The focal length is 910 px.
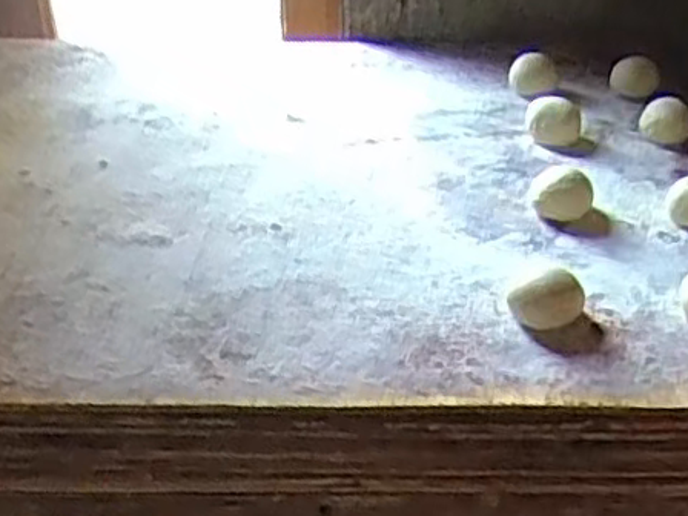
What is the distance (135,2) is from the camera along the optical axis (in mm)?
1089

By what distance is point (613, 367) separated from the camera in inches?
15.92

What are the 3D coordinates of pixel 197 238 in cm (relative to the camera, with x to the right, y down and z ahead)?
(-8.0, -1.0, 49.7)

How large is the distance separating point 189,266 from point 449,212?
0.492ft

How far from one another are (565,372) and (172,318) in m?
0.185

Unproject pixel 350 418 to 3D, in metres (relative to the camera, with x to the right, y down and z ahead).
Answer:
(0.003, 0.069, 0.392)

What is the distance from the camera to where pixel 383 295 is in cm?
45.1

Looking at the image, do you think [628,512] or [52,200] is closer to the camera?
[628,512]

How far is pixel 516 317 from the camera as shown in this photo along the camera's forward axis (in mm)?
428

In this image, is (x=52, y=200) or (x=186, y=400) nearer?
(x=186, y=400)

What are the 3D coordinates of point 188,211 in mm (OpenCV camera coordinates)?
(-90, -27, 522)

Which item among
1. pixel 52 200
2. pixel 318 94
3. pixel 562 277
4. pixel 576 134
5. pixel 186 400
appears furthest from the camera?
pixel 318 94

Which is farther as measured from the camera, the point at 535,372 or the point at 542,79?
the point at 542,79

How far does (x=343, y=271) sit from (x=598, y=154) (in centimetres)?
20.9

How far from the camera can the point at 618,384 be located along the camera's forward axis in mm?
397

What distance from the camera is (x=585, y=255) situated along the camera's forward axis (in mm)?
477

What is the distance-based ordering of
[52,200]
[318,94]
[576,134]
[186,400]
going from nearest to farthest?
[186,400] → [52,200] → [576,134] → [318,94]

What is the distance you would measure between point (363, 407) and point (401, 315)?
0.063m

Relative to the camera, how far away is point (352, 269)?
0.471 metres

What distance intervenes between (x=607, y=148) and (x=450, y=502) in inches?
11.06

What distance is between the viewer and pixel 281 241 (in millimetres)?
494

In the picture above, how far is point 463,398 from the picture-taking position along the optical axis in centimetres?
39.1

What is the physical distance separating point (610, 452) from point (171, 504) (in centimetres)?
19.7
